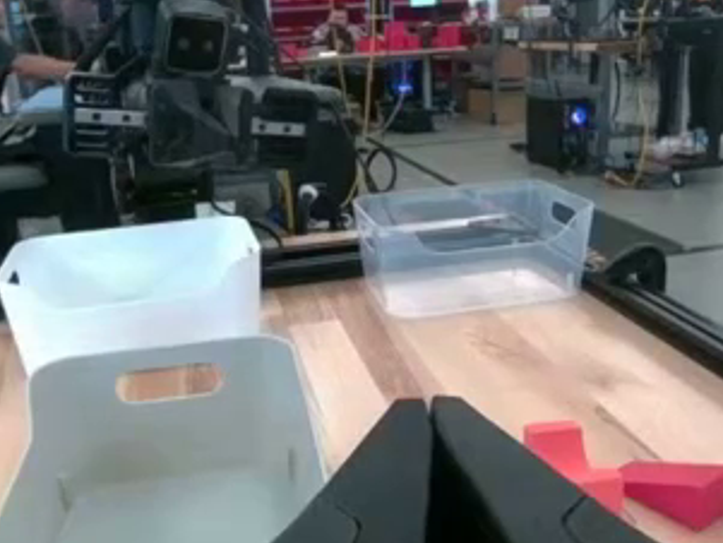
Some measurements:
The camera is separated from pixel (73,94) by 52.5 cm.
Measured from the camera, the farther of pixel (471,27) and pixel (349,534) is pixel (471,27).
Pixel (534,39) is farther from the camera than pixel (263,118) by 416.2 cm.
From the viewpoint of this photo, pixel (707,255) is 338.5 cm away.
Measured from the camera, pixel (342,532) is 6.6 cm away.
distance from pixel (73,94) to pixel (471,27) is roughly 445.3 cm
